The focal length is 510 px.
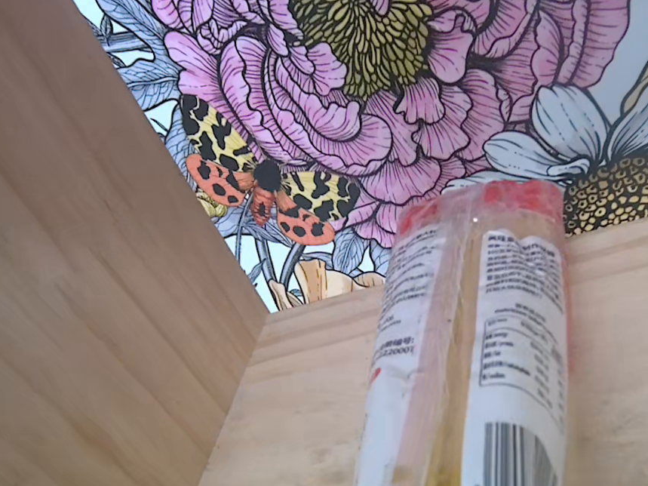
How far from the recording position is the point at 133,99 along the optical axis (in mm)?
252

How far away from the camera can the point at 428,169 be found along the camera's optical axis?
0.418m

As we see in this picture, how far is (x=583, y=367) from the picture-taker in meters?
0.168

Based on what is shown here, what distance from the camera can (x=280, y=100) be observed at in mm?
437

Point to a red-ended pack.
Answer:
(470, 410)

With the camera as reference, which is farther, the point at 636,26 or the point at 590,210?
the point at 590,210

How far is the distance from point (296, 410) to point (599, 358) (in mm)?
130

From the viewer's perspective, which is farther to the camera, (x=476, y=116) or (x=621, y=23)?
(x=476, y=116)

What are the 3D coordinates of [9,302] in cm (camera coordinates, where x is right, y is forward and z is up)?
(-9.0, 17.4, -1.9)

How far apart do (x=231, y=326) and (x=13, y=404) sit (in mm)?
109

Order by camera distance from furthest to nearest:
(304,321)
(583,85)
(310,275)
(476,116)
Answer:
(310,275)
(476,116)
(583,85)
(304,321)

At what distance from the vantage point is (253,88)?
17.28 inches

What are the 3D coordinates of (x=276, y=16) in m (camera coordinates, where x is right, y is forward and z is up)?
(-0.027, 0.404, 0.144)

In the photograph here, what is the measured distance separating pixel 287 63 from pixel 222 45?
0.049m

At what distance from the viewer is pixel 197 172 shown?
0.502m

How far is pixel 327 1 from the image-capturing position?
38.5cm

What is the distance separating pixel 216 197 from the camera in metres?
0.511

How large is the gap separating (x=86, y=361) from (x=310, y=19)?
286mm
